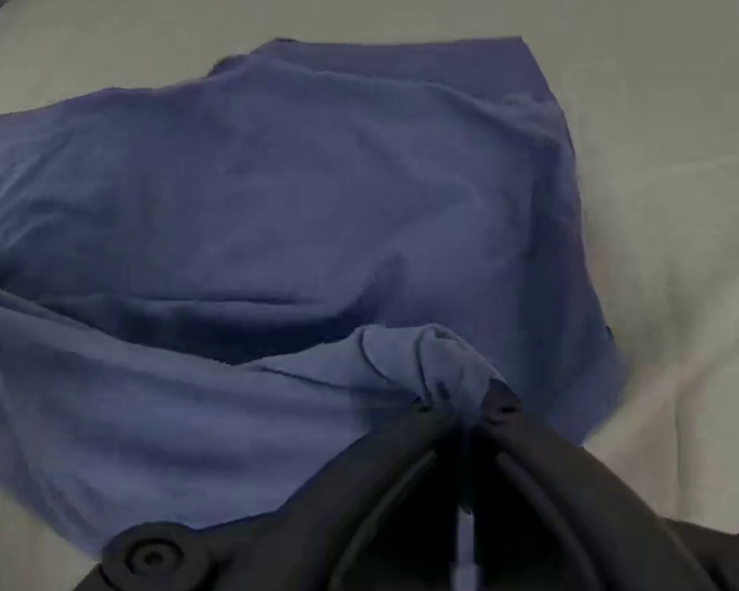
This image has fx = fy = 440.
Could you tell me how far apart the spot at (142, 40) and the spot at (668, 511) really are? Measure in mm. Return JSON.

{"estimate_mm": 508}

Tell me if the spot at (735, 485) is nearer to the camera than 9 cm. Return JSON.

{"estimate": false}

